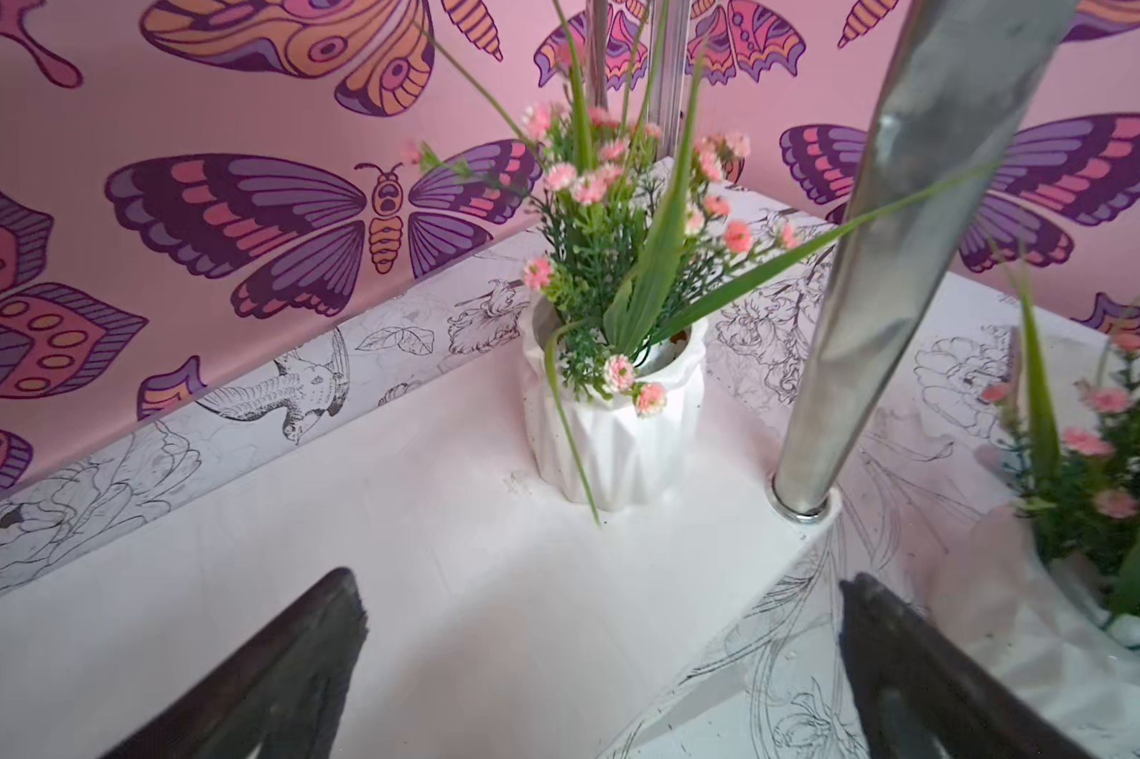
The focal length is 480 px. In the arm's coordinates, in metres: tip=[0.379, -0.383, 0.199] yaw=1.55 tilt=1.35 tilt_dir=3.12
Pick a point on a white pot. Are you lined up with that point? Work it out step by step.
White pot: at (632, 449)
Spot straight below the gripper: (605, 755)
Error right in the picture ≈ 0.011 m
Error up in the picture ≈ 0.083 m
Picture right, in the arm's axes = (cos(yaw), sin(yaw)) = (cos(1.55), sin(1.55)) = (0.021, 1.000)
Picture up, in the arm's axes = (-sin(yaw), cos(yaw)) = (-1.000, 0.021)
Move = error right × picture right + error up × picture up = 0.011 × (0.021, 1.000) + 0.083 × (-1.000, 0.021) = (-0.083, 0.013) m
New position = tip + move = (0.379, -0.383) + (-0.083, 0.013) = (0.296, -0.370) m
Length of the move = √((-0.083)² + 0.013²) = 0.084 m
Lined up (within 0.02 m)? 0.084 ≥ 0.02, so no
